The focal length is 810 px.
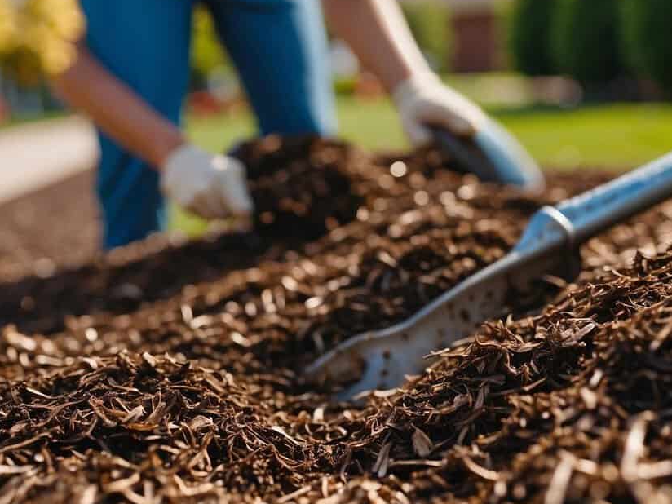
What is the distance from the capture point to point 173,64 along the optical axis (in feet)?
10.2

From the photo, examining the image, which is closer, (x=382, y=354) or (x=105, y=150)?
(x=382, y=354)

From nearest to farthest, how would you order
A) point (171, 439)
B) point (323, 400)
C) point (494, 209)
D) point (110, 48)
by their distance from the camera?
1. point (171, 439)
2. point (323, 400)
3. point (494, 209)
4. point (110, 48)

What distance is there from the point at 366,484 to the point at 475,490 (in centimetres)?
19

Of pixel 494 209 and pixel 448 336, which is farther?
pixel 494 209

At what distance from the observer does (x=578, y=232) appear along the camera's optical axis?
6.13 ft

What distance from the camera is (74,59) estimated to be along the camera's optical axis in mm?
2906

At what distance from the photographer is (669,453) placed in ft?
3.41

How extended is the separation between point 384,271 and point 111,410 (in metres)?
0.91

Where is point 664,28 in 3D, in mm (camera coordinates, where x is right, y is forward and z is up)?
(4929, 12191, 3348)

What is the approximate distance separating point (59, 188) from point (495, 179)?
5.55m

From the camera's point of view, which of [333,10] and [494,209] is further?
[333,10]

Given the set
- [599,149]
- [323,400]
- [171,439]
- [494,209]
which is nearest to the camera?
[171,439]

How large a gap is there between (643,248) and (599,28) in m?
13.6

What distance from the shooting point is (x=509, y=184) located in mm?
2852

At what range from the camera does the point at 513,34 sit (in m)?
16.9

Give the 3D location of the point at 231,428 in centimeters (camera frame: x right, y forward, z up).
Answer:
(-19, 145, -31)

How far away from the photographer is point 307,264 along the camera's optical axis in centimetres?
233

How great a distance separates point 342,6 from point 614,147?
391 centimetres

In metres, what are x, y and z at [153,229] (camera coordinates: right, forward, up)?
(-0.79, 3.52, 0.10)

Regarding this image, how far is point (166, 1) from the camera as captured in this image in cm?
302

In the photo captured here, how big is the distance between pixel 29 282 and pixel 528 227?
205 centimetres

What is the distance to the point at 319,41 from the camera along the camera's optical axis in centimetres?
348
